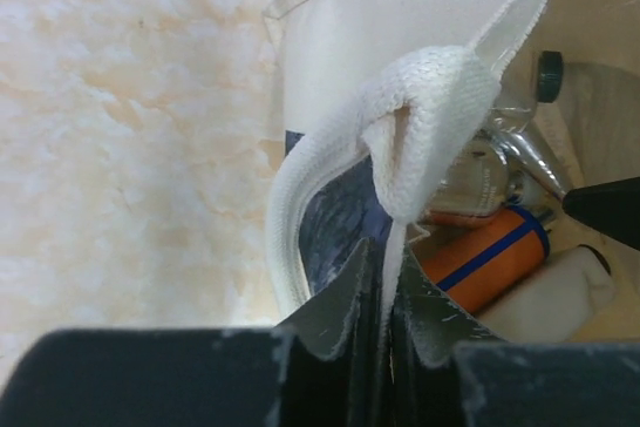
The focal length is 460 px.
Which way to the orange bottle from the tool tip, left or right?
Right.
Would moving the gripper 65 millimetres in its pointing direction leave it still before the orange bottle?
Yes.
